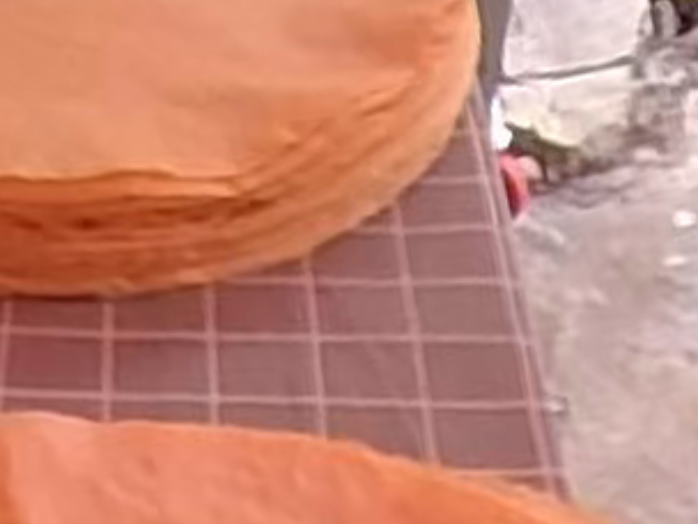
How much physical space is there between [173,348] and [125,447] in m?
0.09

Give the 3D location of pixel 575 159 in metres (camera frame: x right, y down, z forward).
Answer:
(0.242, -0.111, 1.978)

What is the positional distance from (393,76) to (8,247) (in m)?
0.17

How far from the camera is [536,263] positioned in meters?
1.86

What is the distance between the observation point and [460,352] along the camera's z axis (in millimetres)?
691

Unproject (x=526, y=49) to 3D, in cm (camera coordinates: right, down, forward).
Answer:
(19.4, -23.4, 201.4)

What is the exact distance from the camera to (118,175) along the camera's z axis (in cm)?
67.7

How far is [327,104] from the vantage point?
2.387 ft

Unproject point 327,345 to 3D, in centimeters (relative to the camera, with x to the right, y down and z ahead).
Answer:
(-0.9, 3.2, 68.5)

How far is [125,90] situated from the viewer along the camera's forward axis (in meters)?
0.74

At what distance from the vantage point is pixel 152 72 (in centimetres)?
75.4

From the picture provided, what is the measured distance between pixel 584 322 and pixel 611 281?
0.09 meters

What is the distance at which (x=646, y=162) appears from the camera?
2031mm

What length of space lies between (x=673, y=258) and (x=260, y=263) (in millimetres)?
1261

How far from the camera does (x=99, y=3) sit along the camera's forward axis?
0.80m

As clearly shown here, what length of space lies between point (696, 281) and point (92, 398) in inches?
52.23

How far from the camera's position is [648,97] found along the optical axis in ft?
6.86

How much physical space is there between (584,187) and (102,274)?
1.32m
